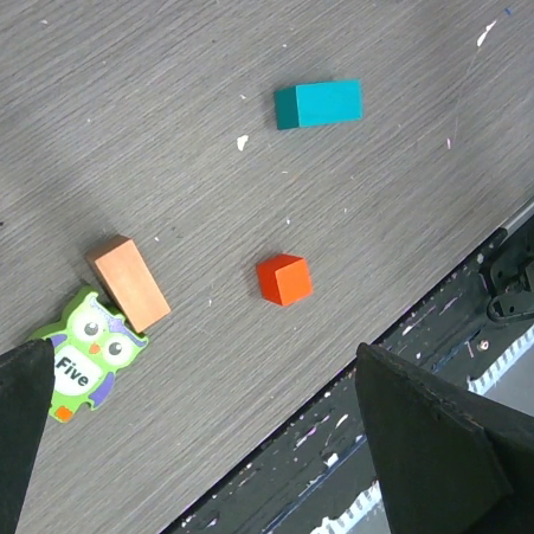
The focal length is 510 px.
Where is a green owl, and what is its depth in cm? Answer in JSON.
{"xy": [87, 353], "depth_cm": 29.1}
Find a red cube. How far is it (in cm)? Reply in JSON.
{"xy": [283, 280], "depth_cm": 33.1}
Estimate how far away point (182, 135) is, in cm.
30.9
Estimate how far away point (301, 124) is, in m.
0.315
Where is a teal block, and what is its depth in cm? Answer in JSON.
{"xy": [317, 103], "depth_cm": 31.6}
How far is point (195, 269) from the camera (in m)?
0.330
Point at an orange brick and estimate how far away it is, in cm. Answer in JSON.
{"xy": [128, 282], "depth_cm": 28.7}
